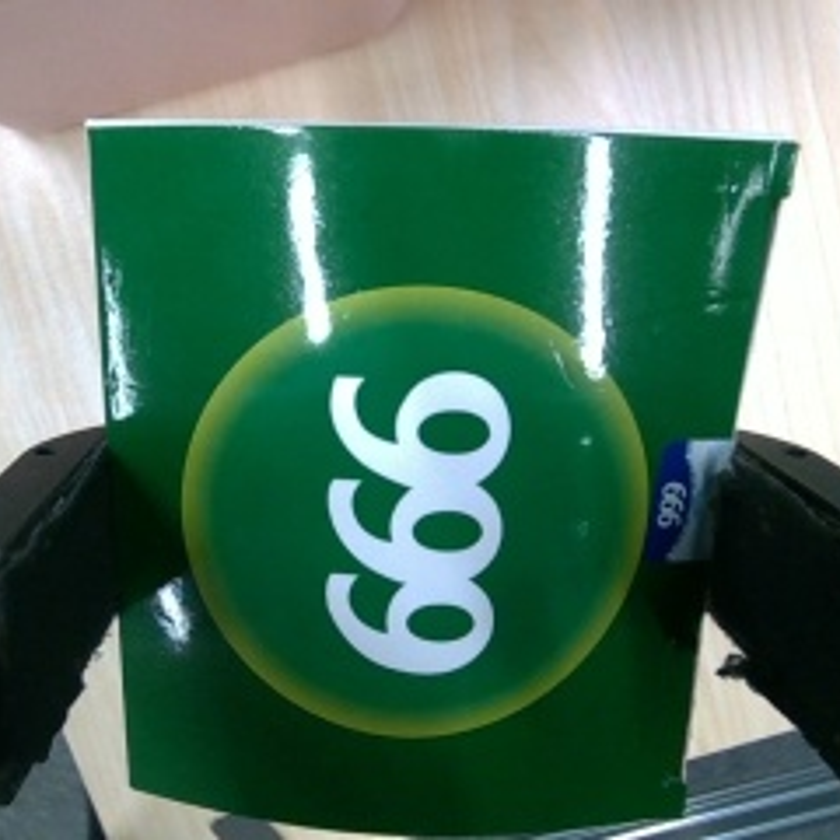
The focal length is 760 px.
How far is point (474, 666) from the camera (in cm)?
9.0
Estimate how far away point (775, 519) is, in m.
0.079
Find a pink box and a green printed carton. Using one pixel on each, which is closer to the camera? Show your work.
Pink box: at (36, 61), depth: about 17.9 cm
Green printed carton: at (428, 313), depth: about 8.1 cm
Compare the depths: 8.1 < 17.9
Answer: green printed carton
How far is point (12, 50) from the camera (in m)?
0.167
